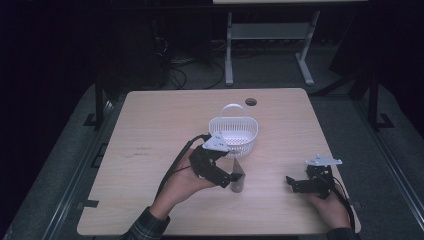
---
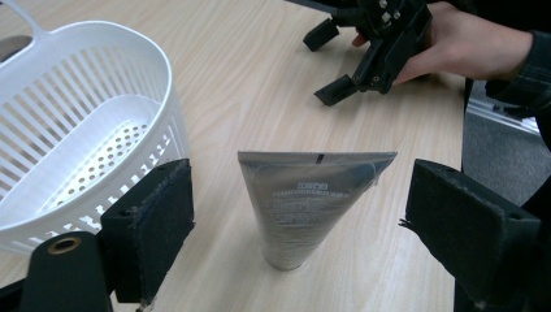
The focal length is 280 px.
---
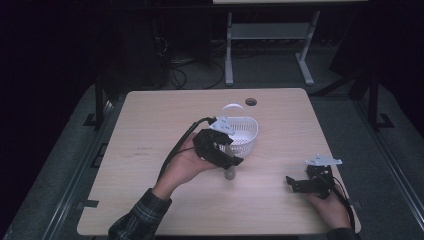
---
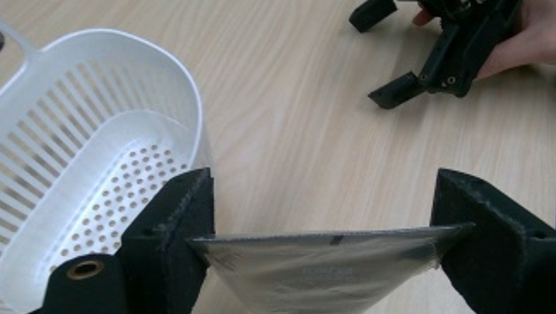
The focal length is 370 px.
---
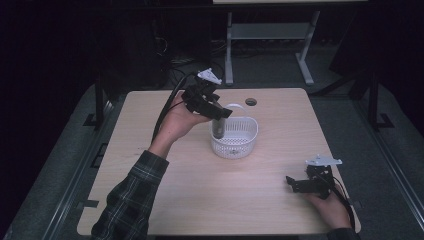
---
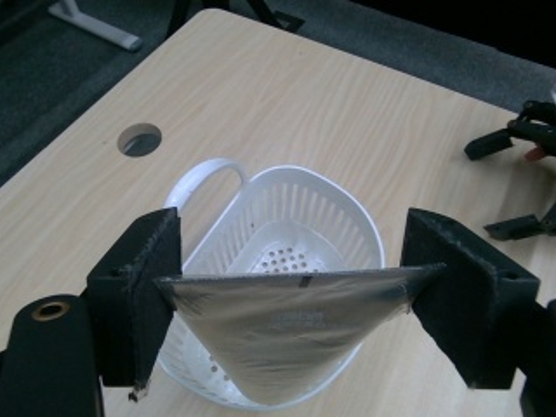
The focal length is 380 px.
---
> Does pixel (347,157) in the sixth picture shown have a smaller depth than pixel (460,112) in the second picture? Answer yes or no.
No.
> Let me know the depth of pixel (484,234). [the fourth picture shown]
8 cm.
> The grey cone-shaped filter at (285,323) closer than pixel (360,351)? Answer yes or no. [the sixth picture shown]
Yes.
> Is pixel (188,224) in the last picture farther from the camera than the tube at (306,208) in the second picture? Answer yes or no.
Yes.
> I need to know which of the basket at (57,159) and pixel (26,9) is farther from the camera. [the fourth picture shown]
Pixel (26,9).
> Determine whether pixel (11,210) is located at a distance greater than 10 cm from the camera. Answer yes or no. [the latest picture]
Yes.
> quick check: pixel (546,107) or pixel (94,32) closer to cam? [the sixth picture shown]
Pixel (546,107).
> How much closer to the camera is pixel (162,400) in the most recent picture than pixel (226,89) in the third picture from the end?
5 cm.
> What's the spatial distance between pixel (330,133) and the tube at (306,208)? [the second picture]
18 cm.
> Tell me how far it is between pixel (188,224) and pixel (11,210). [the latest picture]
18 cm.
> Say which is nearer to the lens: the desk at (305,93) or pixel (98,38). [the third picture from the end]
Pixel (98,38).
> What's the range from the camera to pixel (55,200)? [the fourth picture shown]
25 cm.
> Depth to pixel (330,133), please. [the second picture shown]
30 cm.
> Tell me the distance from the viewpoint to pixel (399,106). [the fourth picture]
32 cm.
